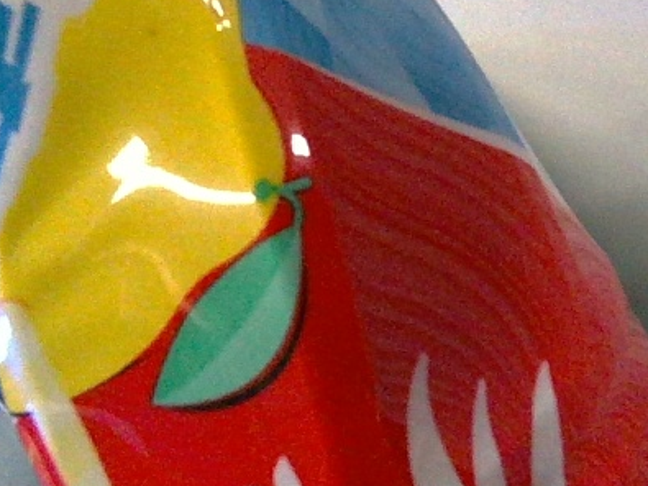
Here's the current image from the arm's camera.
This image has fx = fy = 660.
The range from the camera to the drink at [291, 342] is 5.7 cm.
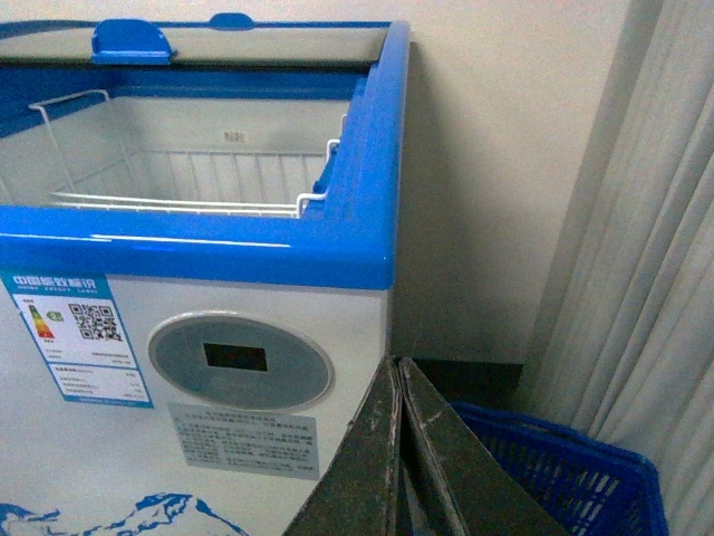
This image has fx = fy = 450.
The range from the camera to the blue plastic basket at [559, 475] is 66.7 cm.
